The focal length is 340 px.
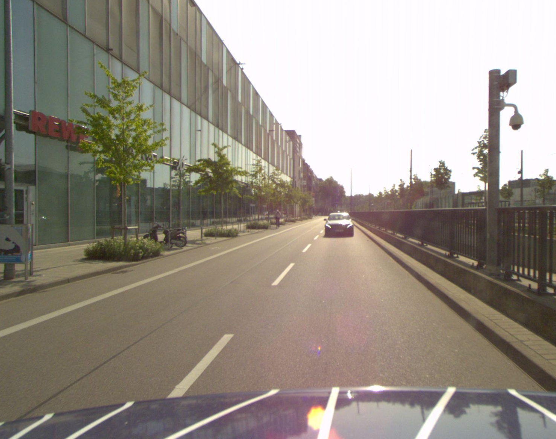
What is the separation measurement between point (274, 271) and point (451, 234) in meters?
5.19

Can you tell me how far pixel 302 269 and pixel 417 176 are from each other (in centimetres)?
3436

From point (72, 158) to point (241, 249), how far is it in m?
7.84

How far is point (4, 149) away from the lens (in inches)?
348

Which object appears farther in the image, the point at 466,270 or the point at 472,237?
the point at 466,270

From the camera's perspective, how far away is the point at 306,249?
1494 centimetres

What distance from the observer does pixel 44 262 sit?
41.3 ft

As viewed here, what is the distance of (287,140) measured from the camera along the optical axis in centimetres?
7139

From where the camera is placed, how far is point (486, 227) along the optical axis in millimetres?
4651

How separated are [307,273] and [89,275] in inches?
233

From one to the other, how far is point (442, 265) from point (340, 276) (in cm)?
272

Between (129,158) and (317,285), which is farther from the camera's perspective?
(129,158)

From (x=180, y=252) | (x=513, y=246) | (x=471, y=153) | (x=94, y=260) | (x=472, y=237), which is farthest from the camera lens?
(x=471, y=153)

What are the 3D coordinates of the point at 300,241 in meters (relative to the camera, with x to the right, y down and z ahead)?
(1.39, 1.22, 18.90)

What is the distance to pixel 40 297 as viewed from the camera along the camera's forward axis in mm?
8410

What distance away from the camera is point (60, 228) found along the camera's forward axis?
615 inches

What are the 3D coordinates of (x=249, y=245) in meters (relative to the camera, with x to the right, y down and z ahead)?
(-1.22, 1.31, 17.69)

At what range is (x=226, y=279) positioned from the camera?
9102 millimetres

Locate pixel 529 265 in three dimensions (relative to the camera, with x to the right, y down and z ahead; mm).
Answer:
(2998, 557, 3632)

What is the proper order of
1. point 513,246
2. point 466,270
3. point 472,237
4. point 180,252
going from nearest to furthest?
point 513,246, point 472,237, point 466,270, point 180,252

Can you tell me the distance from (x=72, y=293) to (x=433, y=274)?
26.4 ft

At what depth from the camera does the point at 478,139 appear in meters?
19.9

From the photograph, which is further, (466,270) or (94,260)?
(94,260)
